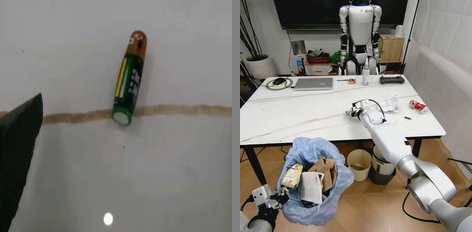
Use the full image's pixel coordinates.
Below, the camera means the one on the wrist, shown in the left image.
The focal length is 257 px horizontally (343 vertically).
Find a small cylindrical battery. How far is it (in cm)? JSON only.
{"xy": [130, 78], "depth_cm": 12.7}
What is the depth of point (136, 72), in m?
0.13
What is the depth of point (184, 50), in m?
0.15
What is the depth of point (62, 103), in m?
0.13
